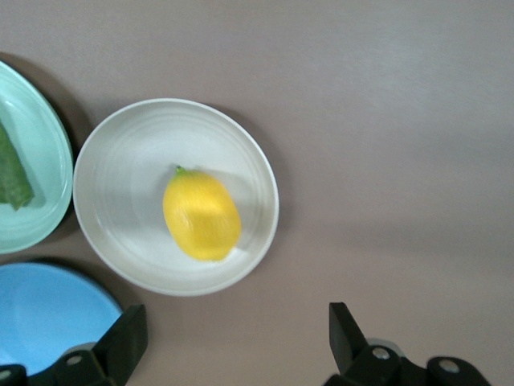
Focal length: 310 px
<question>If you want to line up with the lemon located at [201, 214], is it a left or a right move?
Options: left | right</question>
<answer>left</answer>
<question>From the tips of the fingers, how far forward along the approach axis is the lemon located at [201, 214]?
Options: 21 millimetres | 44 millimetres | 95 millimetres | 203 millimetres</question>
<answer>95 millimetres</answer>
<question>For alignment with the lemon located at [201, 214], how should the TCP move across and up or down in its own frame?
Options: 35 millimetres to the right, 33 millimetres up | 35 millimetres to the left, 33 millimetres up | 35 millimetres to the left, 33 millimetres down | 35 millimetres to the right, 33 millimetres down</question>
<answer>35 millimetres to the left, 33 millimetres up</answer>
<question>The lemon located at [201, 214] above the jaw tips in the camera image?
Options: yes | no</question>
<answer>yes</answer>
